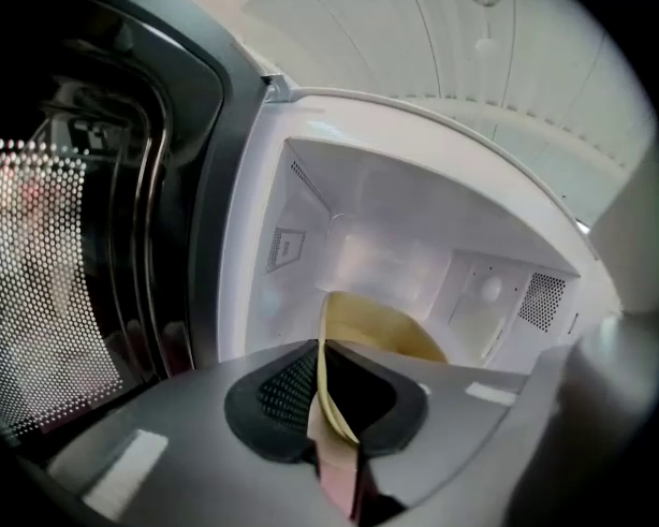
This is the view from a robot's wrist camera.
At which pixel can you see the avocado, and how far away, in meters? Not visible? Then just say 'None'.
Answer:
None
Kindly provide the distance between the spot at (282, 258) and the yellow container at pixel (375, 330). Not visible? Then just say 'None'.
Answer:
0.150 m.
